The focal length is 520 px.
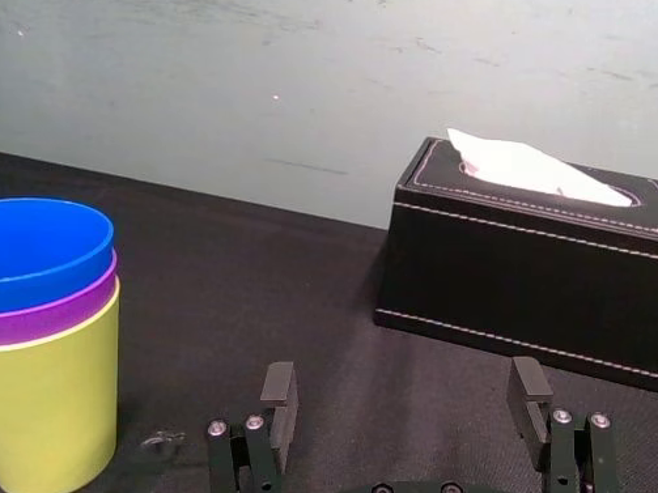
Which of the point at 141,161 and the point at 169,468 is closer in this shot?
the point at 169,468

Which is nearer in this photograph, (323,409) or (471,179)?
(323,409)

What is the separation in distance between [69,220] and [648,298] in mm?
282

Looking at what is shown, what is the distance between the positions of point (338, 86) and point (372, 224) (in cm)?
19.5

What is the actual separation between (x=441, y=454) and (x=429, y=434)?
1.3cm

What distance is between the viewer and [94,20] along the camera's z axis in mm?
753

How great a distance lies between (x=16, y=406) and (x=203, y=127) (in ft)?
2.097

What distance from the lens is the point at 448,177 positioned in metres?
0.310

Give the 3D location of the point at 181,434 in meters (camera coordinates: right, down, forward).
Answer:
(-0.068, 0.087, 0.239)

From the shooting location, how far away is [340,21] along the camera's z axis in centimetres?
64.8

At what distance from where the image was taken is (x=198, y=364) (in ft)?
0.933

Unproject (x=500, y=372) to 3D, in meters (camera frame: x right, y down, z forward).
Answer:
(0.102, 0.075, 0.297)

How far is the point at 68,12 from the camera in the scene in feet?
2.496

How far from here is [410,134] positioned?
67.6 centimetres

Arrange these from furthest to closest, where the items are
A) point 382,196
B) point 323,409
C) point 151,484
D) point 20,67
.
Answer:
point 20,67, point 382,196, point 323,409, point 151,484

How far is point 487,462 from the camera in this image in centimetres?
23.6

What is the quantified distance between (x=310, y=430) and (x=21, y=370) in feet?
0.422

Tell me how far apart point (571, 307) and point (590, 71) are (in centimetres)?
41.5

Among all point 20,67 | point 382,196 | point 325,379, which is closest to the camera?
point 325,379

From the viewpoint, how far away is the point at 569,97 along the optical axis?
0.597m

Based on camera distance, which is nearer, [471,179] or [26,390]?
[26,390]

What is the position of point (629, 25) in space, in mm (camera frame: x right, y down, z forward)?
(334, -246, 550)

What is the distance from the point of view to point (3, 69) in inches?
32.88
